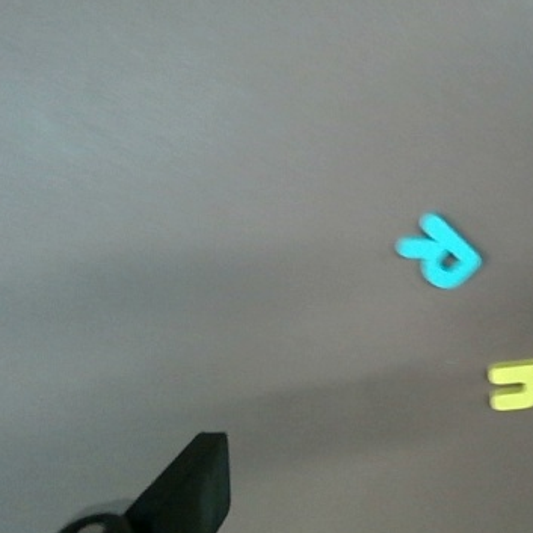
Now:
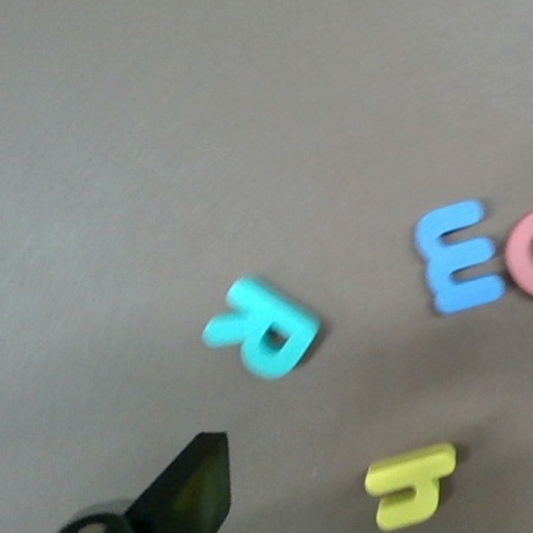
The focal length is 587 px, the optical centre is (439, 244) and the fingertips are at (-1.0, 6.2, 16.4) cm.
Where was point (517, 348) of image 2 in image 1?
out of view
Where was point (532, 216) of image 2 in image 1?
out of view
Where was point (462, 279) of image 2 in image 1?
out of view
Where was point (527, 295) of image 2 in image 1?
out of view
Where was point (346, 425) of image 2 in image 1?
[485, 330]
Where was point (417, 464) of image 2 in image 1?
[528, 368]
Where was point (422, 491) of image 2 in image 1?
[529, 387]
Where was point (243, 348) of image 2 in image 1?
[424, 263]
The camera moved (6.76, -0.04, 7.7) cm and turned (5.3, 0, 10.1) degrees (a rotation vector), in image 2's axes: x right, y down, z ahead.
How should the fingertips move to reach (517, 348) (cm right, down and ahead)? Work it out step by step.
Same point in image 1: out of view, so can't triangulate
Depth by eye ≈ 21.4 cm
Right of the camera = (x - centre x) * depth / focal length = (517 - 439) * 21.4 / 587 = 2.8 cm
Down from the camera = (y - centre y) * depth / focal length = (348 - 244) * 21.4 / 587 = 3.8 cm
From the fingertips = (right, down, depth) - fingertips = (2.8, 3.8, 21.4) - (-1.0, 6.2, 16.4) = (3.8, -2.4, 5.0) cm
Is that point where the fingertips would close? no
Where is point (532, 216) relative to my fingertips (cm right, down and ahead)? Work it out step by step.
Same point in image 1: out of view, so can't triangulate
Depth by eye ≈ 20.2 cm
Right of the camera = (x - centre x) * depth / focal length = (532 - 439) * 20.2 / 587 = 3.2 cm
Down from the camera = (y - centre y) * depth / focal length = (216 - 244) * 20.2 / 587 = -1.0 cm
From the fingertips = (right, down, depth) - fingertips = (3.2, -1.0, 20.2) - (-1.0, 6.2, 16.4) = (4.2, -7.2, 3.8) cm
Is that point where the fingertips would close? no
